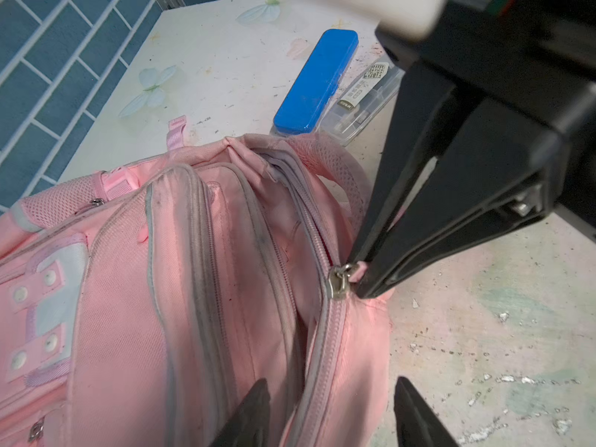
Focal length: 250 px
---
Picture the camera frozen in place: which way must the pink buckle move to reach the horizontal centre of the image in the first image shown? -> right
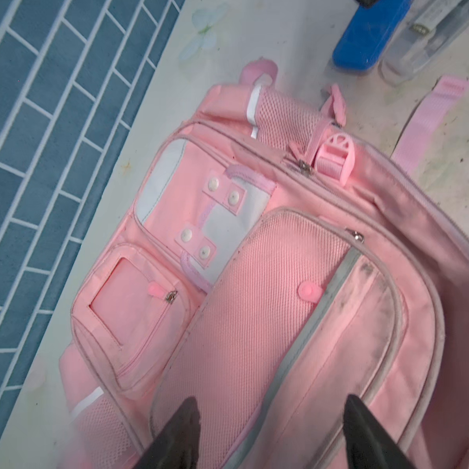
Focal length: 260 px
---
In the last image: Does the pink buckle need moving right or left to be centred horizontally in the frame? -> left
